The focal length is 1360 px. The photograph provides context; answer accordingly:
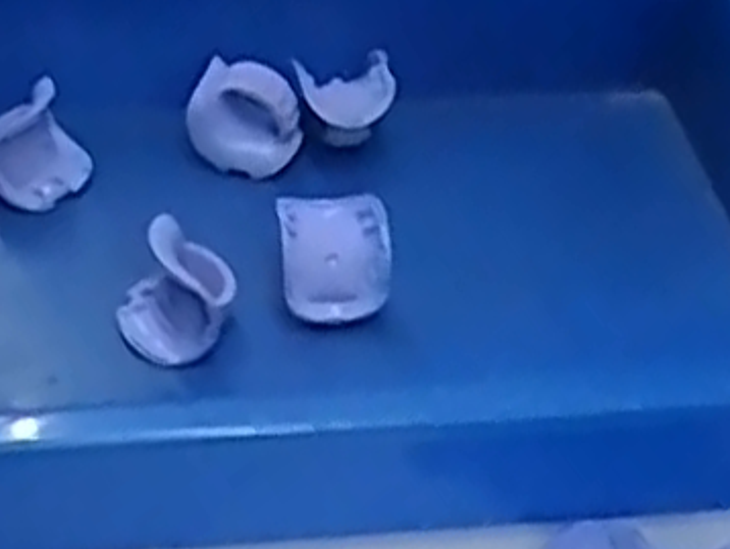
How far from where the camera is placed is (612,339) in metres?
0.407

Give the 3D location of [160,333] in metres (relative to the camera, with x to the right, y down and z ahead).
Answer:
(-0.059, 0.017, 0.390)

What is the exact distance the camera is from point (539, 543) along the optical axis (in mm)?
361

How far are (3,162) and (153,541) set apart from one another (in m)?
0.140

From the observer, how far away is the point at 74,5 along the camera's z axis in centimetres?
43.8

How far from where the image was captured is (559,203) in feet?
1.501

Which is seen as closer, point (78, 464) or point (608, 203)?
point (78, 464)

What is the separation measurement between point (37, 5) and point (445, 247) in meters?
0.151

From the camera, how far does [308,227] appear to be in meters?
0.400

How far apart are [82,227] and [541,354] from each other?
14.8 cm

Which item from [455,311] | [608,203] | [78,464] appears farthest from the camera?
[608,203]

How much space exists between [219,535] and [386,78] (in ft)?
0.557

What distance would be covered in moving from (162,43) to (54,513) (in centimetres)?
17.4

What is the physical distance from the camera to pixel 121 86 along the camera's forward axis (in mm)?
443

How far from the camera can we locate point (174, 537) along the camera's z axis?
0.347 m

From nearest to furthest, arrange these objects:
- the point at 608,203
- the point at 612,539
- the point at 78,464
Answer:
the point at 78,464 → the point at 612,539 → the point at 608,203

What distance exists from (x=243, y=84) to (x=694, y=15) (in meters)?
0.153

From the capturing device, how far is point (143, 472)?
0.326 meters

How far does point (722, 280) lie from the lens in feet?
1.397

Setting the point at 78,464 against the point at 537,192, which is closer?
the point at 78,464

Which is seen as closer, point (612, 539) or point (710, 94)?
point (612, 539)

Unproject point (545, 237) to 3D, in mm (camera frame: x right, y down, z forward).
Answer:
(58, -11, 443)

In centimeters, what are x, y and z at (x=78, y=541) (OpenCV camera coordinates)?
(-7.3, 6.8, 34.1)
